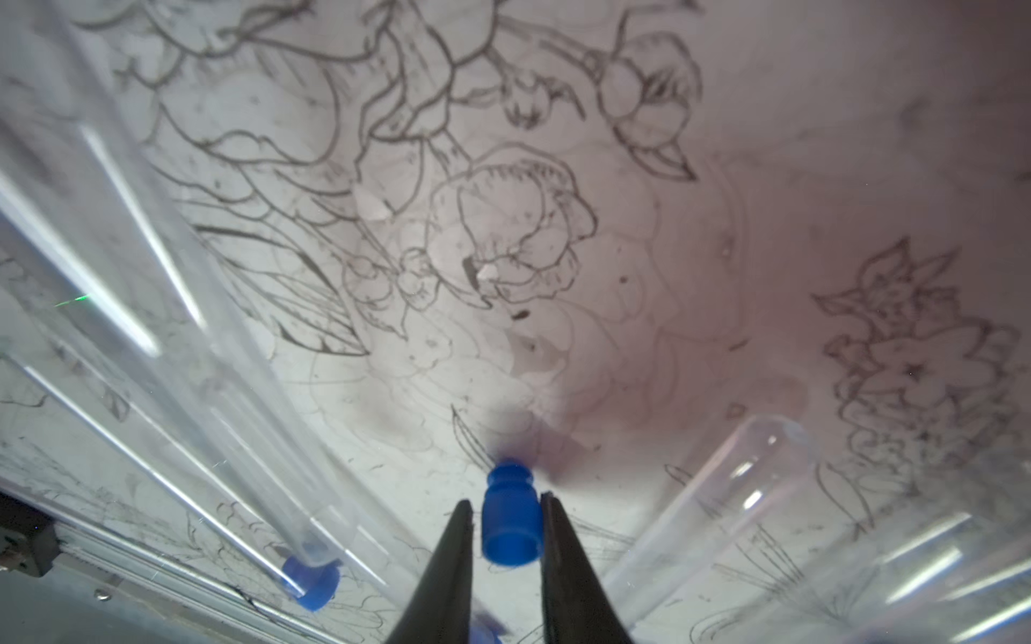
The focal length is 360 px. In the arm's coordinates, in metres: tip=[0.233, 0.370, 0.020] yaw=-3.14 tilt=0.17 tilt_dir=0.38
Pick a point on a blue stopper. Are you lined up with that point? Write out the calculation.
Blue stopper: pixel (513, 519)
Going straight down, the gripper lands at: (509, 521)
Error right in the image ≈ 0.001 m
Error up in the image ≈ 0.008 m
Image right, in the arm's axes = (cos(yaw), sin(yaw)) = (cos(-3.14), sin(-3.14)) = (-1.000, -0.002)
Image up, in the arm's axes = (-sin(yaw), cos(yaw)) = (0.002, -1.000)
Move = error right × image right + error up × image up = 0.001 × (-1.000, -0.002) + 0.008 × (0.002, -1.000) = (-0.001, -0.008) m
New position = tip + move = (0.233, 0.370) + (-0.001, -0.008) = (0.232, 0.362) m
Distance to move = √((-0.001)² + (-0.008)²) = 0.008 m
Lined up (within 0.02 m)? 0.008 < 0.02, so yes
